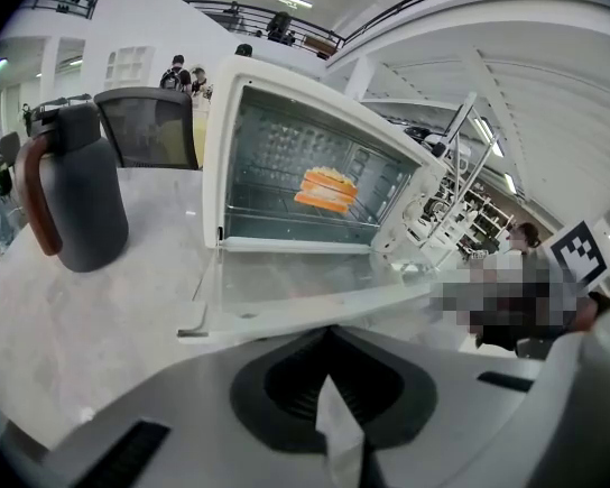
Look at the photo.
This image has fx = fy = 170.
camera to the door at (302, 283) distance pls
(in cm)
27.6 cm.
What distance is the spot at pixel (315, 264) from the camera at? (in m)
0.323 m.
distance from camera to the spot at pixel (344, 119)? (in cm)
17.9 cm.
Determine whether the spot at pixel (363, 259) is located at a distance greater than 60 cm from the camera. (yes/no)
No.
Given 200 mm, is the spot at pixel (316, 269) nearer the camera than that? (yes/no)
No.
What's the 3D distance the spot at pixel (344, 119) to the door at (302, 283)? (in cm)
24.7 cm.
